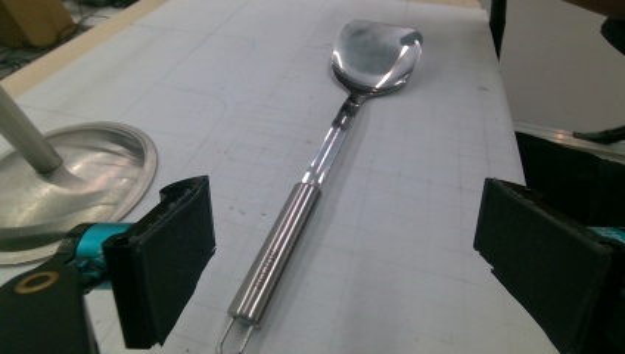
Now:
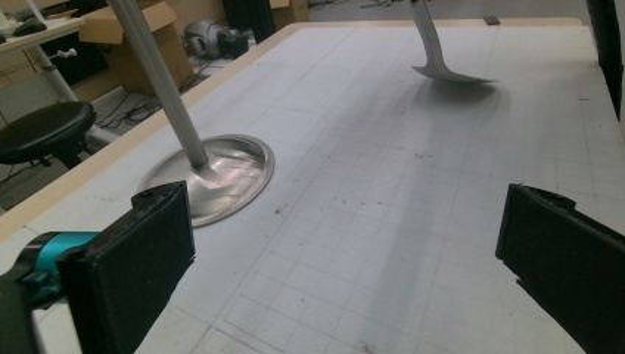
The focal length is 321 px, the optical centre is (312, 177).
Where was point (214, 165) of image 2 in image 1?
[73, 168]
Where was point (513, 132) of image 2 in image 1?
[421, 123]
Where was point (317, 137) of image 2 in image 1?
[212, 127]
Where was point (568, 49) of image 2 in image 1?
[470, 33]
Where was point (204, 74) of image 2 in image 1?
[86, 24]
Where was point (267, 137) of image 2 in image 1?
[149, 127]
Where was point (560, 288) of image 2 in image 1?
on the gripper
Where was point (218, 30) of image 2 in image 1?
out of view
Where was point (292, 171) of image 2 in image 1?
[180, 173]
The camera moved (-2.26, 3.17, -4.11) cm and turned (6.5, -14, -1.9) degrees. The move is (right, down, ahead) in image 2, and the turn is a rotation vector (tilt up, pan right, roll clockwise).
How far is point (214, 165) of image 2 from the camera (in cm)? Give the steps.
In image 1: (73, 168)
Lens distortion: small
Corrected for the turn = (73, 168) rotated by (-6.5, 14, 1.9) degrees = (177, 198)
Parallax in x = 177 - 214 = -37 px
Pixels from centre = 177 - 312 = -135 px
Depth = (focal length × move right - pixels from centre × move ahead) / parallax = (321 × (-2.26) - (-135) × (-4.11)) / (-37) = (-725.46 - 554.85) / (-37) = -1280.31 / (-37) = 34.6 cm
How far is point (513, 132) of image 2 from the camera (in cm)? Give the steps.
In image 1: (421, 123)
Lens distortion: small
Corrected for the turn = (421, 123) rotated by (-6.5, 14, 1.9) degrees = (518, 161)
Parallax in y = 161 - 132 = 29 px
Pixels from centre = 161 - 177 = -16 px
Depth = (focal length × move down - pixels from centre × move ahead) / parallax = (321 × 3.17 - (-16) × (-4.11)) / 29 = (1017.57 - 65.76) / 29 = 951.81 / 29 = 32.8 cm
